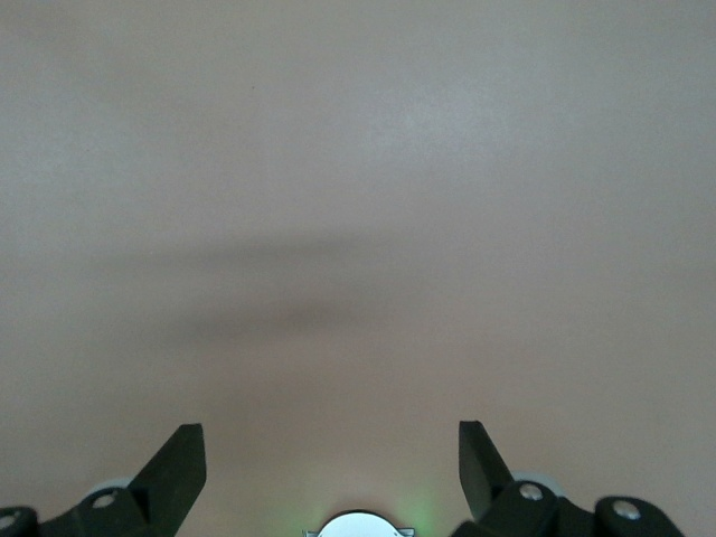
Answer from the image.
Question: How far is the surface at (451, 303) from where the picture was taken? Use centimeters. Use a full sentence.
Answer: The z-distance from the camera to the surface at (451, 303) is 63.4 centimeters.

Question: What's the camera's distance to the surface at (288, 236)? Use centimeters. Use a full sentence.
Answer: The surface at (288, 236) lies at roughly 61.9 centimeters from the camera.

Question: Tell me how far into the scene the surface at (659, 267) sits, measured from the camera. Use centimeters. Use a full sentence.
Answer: The z-distance from the camera to the surface at (659, 267) is 61.2 centimeters.

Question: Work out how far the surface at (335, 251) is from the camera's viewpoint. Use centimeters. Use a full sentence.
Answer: Measured from the camera, the surface at (335, 251) is 62.2 centimeters away.

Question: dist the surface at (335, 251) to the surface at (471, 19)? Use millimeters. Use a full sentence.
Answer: The estimated distance from the surface at (471, 19) to the surface at (335, 251) is 351 millimeters.

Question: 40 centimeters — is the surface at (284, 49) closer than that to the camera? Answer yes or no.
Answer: No

